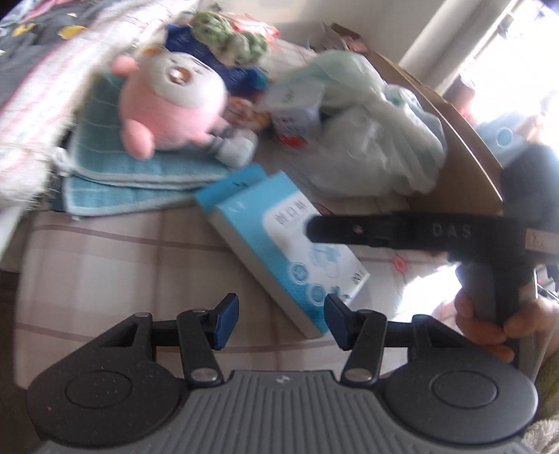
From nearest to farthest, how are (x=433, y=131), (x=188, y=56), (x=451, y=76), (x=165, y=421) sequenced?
(x=165, y=421) → (x=188, y=56) → (x=433, y=131) → (x=451, y=76)

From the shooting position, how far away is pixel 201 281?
0.551 feet

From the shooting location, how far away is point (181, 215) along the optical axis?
0.610 ft

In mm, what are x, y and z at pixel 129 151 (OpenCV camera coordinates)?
(-104, -59, 147)

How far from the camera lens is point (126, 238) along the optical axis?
0.157 meters

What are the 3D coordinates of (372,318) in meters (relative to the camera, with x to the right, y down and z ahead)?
(0.035, 0.032, 0.094)

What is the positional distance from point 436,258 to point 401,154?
146 millimetres

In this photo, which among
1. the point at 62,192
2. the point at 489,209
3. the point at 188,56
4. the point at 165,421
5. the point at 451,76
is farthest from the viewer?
the point at 451,76

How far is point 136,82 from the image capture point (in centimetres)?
14.7

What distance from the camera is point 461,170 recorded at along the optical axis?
254 mm

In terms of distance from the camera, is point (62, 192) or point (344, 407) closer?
point (344, 407)

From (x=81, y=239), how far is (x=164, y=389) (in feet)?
0.482

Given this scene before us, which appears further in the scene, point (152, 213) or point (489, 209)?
point (489, 209)

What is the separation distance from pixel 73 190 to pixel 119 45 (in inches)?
7.85

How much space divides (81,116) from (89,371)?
8.31 inches

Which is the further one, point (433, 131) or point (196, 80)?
point (433, 131)

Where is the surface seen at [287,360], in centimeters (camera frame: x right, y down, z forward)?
(0.3, 8.4, 16.4)

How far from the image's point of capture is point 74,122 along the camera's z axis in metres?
0.145

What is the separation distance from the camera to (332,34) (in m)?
1.477

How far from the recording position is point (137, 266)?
152 mm

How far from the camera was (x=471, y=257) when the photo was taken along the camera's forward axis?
0.100 m

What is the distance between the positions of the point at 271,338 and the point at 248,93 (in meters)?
0.236

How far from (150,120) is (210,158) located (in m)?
0.061
